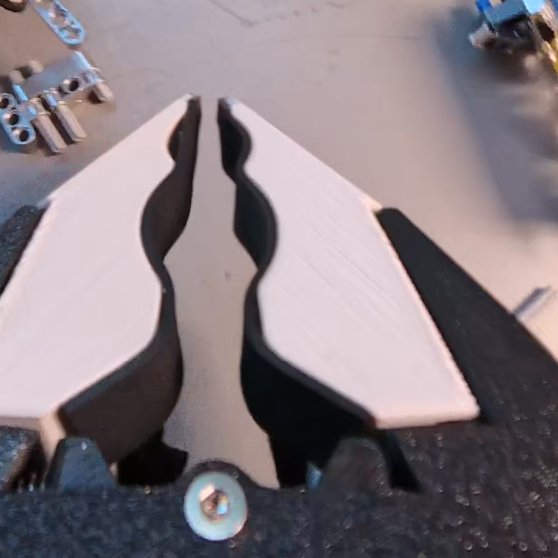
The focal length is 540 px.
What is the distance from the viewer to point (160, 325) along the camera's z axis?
0.250 ft

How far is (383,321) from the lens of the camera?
0.265 ft

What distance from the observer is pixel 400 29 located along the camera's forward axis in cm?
20.7

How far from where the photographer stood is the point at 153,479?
16.5 centimetres

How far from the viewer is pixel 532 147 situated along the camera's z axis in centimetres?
20.1

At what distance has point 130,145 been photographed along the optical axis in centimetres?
10.7

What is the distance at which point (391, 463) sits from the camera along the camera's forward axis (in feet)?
0.22

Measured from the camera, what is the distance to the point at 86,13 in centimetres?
19.4

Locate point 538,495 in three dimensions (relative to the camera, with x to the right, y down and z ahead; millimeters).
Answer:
(26, 21, 67)

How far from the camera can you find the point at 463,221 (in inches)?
7.56
